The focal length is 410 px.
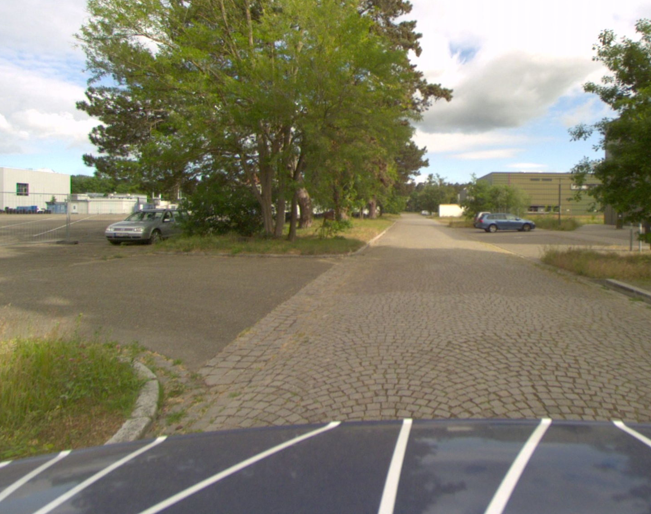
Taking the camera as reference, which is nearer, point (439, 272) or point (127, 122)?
point (439, 272)

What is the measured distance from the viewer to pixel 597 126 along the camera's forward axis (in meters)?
10.0

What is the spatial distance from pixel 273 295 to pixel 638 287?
756 centimetres

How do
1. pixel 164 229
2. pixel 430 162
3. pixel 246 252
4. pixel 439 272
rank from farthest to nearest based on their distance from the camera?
1. pixel 430 162
2. pixel 164 229
3. pixel 246 252
4. pixel 439 272

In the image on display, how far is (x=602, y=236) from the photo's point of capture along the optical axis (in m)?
22.5

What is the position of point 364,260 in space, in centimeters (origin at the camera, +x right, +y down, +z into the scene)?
(147, 10, 1428)

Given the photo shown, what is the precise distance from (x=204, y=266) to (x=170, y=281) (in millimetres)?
2921

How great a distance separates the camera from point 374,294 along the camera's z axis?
8.27 meters

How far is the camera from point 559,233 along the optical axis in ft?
85.1

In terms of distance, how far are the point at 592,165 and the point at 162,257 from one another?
539 inches

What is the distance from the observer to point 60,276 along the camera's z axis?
37.6 feet

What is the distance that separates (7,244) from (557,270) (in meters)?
21.4

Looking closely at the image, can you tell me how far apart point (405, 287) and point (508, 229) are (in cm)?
2391

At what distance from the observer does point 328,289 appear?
9.19 m

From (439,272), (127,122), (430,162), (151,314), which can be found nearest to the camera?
(151,314)

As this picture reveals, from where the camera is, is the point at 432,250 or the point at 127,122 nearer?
the point at 432,250

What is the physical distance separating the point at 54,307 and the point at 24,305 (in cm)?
61

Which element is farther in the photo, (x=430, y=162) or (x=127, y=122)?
(x=430, y=162)

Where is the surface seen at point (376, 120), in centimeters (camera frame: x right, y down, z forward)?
(158, -404, 1182)

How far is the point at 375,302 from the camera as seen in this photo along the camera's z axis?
297 inches

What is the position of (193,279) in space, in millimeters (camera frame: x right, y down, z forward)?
(-2804, 472, 10209)

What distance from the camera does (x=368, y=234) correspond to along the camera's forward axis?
23.7 metres

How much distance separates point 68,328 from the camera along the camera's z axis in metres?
6.77
